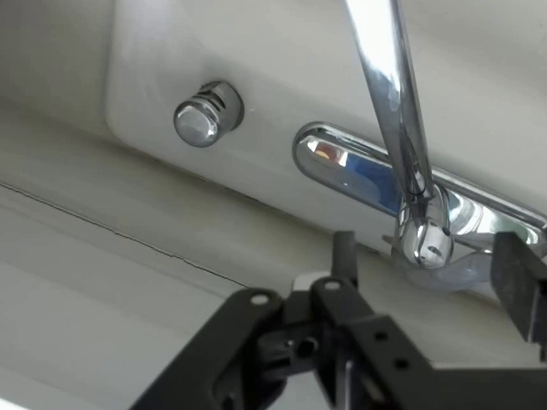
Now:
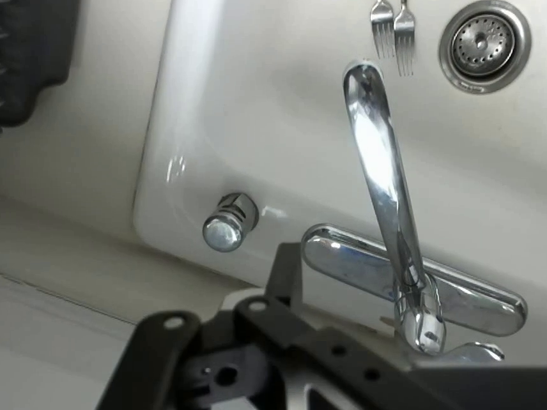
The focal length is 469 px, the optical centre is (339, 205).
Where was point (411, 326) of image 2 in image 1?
[411, 237]
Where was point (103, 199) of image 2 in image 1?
[70, 86]
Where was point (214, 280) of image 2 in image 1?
[196, 184]
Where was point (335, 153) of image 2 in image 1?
[334, 33]
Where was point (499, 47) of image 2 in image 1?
out of view
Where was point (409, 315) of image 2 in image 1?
[411, 226]
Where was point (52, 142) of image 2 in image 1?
[7, 13]
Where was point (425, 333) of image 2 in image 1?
[427, 247]
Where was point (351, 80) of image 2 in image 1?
out of view
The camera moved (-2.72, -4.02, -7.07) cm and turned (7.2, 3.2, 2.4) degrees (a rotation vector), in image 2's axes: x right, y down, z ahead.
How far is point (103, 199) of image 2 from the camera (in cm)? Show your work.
Same point in image 1: (70, 86)
Lens distortion: small
Without the rotation = (70, 86) rotated by (-7.2, -3.2, -2.4) degrees = (37, 156)
Parallax in x = 37 - 103 = -66 px
Pixels from centre = 37 - 339 = -302 px
Depth = (focal length · move right - pixels from centre · move ahead) / parallax = (469 · (-2.72) - (-302) · (-7.07)) / (-66) = (-1275.68 - 2135.14) / (-66) = -3410.82 / (-66) = 51.7 cm
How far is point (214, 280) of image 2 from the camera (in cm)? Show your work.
Same point in image 1: (196, 184)
Lens distortion: small
Without the rotation = (196, 184) rotated by (-7.2, -3.2, -2.4) degrees = (167, 250)
Parallax in x = 167 - 214 = -47 px
Pixels from centre = 167 - 339 = -172 px
Depth = (focal length · move right - pixels from centre · move ahead) / parallax = (469 · (-2.72) - (-172) · (-7.07)) / (-47) = (-1275.68 - 1216.04) / (-47) = -2491.72 / (-47) = 53.0 cm
